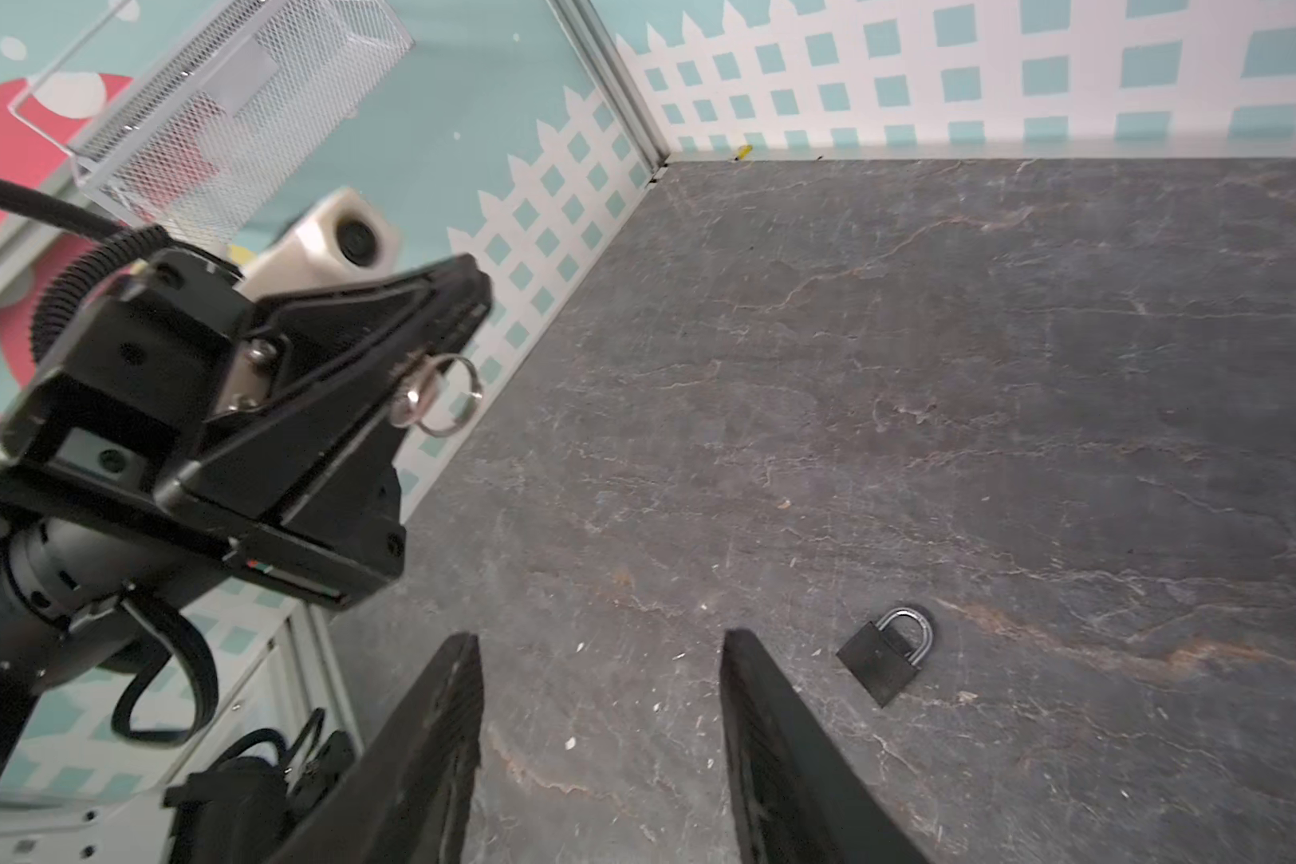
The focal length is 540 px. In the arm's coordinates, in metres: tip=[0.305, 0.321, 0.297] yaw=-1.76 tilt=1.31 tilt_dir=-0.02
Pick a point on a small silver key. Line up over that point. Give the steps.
Small silver key: at (416, 400)
Spot straight below the gripper: (908, 842)
Offset right in the image ≈ -0.041 m
Offset up in the image ≈ 0.063 m
Image right, in the arm's axes = (cos(yaw), sin(yaw)) = (cos(-1.76), sin(-1.76)) = (-0.188, -0.982)
Image up, in the arm's axes = (-sin(yaw), cos(yaw)) = (0.982, -0.188)
Move = offset right × image right + offset up × image up = -0.041 × (-0.188, -0.982) + 0.063 × (0.982, -0.188) = (0.070, 0.028) m
Goal = tip + move = (0.305, 0.321) + (0.070, 0.028) = (0.375, 0.349) m
Distance to move = √(0.070² + 0.028²) = 0.075 m
Lined up before moving (within 0.02 m)? 0.075 ≥ 0.02, so no
